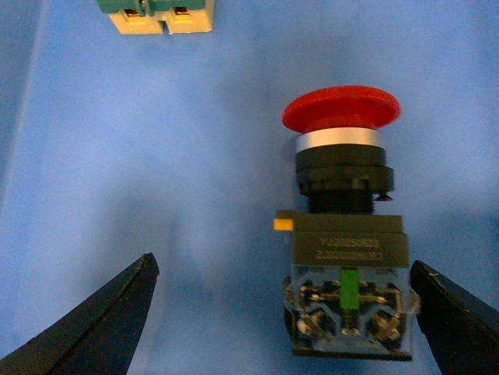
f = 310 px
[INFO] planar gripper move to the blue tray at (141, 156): Left: 0.055 metres and up: 0.016 metres.
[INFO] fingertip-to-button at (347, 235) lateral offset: Right: 0.019 metres.
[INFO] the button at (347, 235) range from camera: 0.088 metres.
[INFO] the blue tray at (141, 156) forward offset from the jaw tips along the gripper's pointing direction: 0.046 metres.
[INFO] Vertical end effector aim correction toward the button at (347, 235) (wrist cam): Up.
